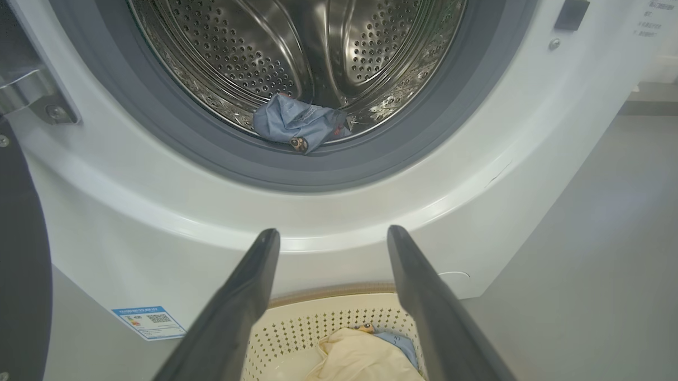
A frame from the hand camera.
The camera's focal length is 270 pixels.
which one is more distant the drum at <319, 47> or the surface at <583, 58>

The drum at <319, 47> is the more distant one.

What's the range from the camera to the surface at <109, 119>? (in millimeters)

The surface at <109, 119> sits about 199 millimeters away.

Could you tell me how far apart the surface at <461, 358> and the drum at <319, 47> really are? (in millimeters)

They're about 503 millimeters apart.

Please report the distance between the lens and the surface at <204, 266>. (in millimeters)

That's 311 millimeters.

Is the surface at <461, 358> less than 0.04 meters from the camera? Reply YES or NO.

NO.

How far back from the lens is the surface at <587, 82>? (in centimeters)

The camera is 22.6 centimeters from the surface at <587, 82>.

